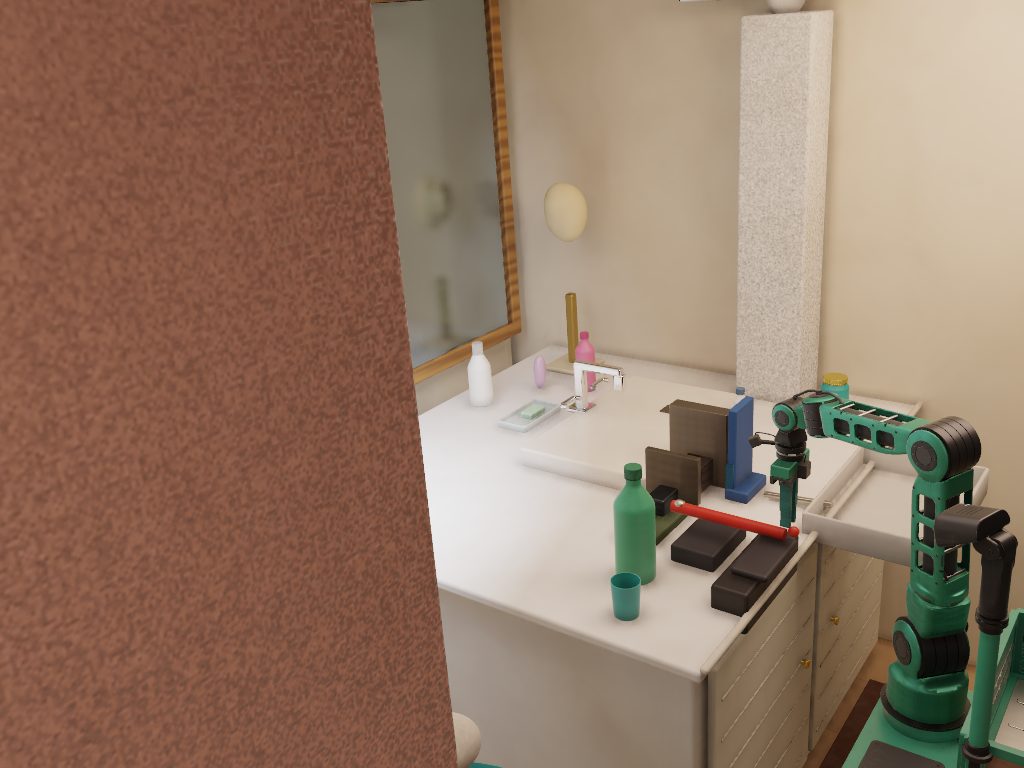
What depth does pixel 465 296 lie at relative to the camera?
3695 mm

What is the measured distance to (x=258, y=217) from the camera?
61.6 cm

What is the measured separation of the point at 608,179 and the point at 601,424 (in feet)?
3.409

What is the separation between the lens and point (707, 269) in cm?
351.2

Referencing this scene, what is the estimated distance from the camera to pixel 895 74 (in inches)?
115.08

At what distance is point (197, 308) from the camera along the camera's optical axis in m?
0.590

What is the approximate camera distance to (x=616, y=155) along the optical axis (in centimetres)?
357.9

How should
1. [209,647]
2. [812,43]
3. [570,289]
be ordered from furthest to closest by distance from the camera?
[570,289]
[812,43]
[209,647]

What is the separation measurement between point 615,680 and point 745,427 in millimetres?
792

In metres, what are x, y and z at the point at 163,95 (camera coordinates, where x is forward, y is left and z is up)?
(0.549, 0.197, 0.163)

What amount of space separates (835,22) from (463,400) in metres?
1.751

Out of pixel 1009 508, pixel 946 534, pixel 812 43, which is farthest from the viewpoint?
pixel 1009 508

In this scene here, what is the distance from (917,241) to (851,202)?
0.787 feet

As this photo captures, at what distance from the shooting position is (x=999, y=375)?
9.952ft

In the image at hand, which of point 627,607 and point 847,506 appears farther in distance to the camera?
point 847,506

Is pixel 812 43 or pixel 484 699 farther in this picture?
pixel 812 43

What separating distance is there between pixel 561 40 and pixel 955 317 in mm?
1682

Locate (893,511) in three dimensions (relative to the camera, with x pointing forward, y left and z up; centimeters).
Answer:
(261.3, -102.8, -34.4)

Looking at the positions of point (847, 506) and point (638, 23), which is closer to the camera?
point (847, 506)

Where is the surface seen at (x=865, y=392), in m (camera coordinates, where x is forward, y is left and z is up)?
(3.312, -1.207, -0.029)

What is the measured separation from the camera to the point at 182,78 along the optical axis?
1.826 ft

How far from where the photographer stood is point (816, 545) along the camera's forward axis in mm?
2681

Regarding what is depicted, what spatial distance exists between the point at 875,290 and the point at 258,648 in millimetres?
2892
